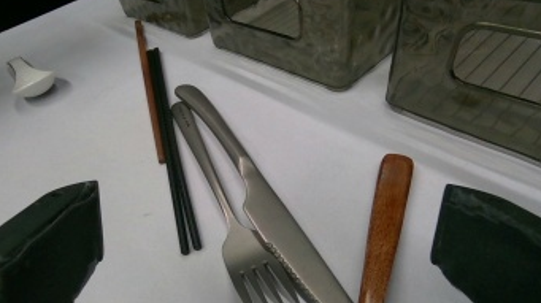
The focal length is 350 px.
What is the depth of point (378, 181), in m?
0.179
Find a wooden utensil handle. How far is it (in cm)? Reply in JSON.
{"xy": [394, 181], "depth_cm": 17.5}
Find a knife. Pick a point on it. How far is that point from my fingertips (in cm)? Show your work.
Where the fingertips would meet: at (258, 193), depth ~ 11.2 cm
Knife: at (284, 237), depth ~ 16.8 cm
Forward = object depth - fingertip depth = 16.8 - 11.2 = 5.6 cm
Right of the fingertips ~ 1.7 cm
Down from the fingertips ~ 2.5 cm
Straight-line distance = sqrt(forward**2 + right**2 + down**2) = sqrt(5.6**2 + 1.7**2 + 2.5**2) = 6.4 cm
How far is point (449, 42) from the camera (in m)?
0.168
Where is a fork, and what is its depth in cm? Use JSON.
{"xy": [253, 265], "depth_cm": 16.3}
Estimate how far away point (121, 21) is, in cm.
42.7
